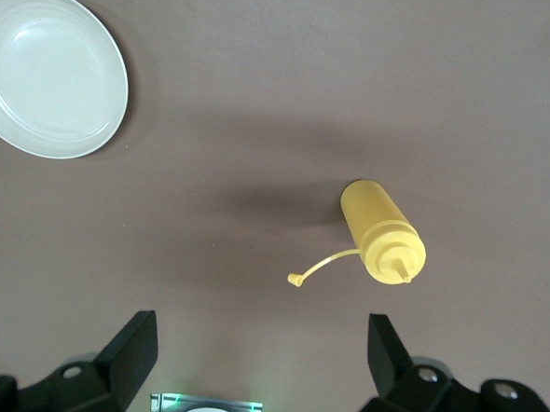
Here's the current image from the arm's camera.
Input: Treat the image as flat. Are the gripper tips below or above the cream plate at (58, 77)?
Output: The gripper tips appear below the cream plate at (58, 77) in the image.
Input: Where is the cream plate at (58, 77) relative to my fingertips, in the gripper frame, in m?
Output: You'd move 0.276 m left, 0.167 m up and 0.308 m forward.
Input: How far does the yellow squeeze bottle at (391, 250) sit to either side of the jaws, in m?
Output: I'd say 0.112 m right.
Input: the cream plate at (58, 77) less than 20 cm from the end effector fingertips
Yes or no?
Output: no
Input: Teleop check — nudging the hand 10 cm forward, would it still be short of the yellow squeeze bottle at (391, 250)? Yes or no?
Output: yes
